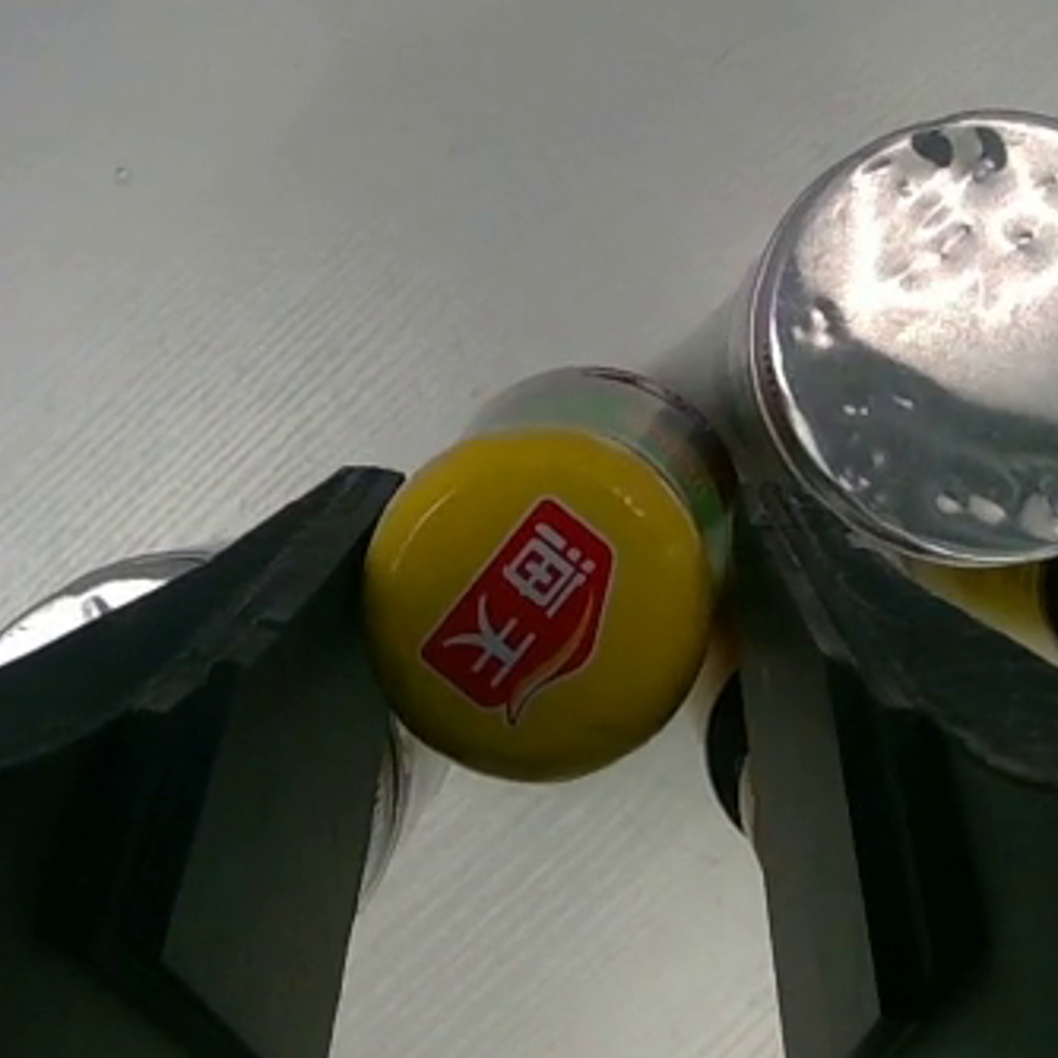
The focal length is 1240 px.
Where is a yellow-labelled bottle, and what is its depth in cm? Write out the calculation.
Position in the image: (543, 574)
Edge pixels: (378, 532), (715, 609)
Span in the image = √((715 - 378)² + (609 - 532)²) = 346 px
Physical span ≈ 3.2 cm
Depth = focal length × physical span / span in the image = 1240 × 3.2 / 346 = 11.5 cm
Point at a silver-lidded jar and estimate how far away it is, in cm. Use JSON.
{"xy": [974, 337], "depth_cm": 15.1}
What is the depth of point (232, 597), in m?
0.099
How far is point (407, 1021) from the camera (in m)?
0.290
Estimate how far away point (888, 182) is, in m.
0.152
